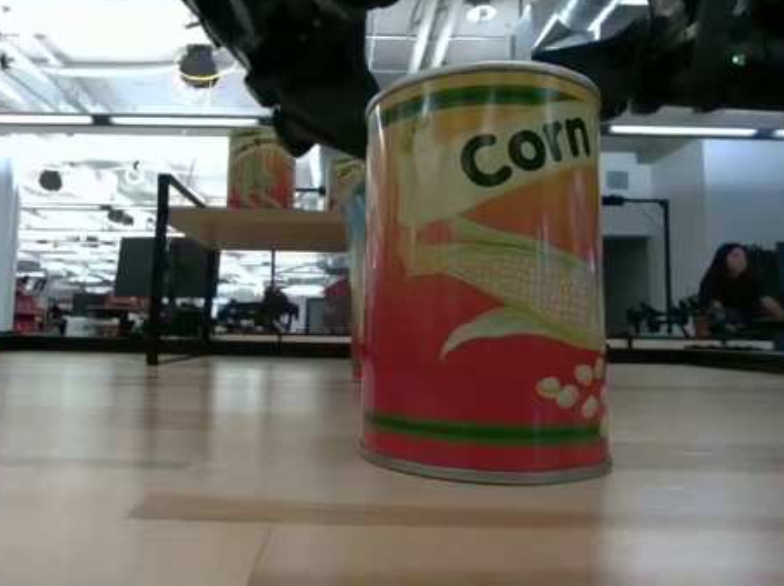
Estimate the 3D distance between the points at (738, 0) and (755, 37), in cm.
8.7
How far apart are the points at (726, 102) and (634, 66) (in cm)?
8.3
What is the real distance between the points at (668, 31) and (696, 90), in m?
0.05
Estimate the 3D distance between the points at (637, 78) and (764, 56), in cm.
9.2
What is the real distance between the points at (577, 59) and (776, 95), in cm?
14.6
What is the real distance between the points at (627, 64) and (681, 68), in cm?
6.4
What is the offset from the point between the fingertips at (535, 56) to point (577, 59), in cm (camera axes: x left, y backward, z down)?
-2.6, 1.4, 0.8
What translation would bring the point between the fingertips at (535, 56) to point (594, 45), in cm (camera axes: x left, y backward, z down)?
-3.8, 1.8, -0.1
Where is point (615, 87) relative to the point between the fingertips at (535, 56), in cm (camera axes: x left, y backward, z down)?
-5.1, 2.3, 3.2
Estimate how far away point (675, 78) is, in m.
0.37
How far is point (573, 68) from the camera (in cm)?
42.8
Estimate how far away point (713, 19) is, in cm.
34.3
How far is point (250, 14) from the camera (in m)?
0.23
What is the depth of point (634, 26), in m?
0.41
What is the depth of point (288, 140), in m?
0.37
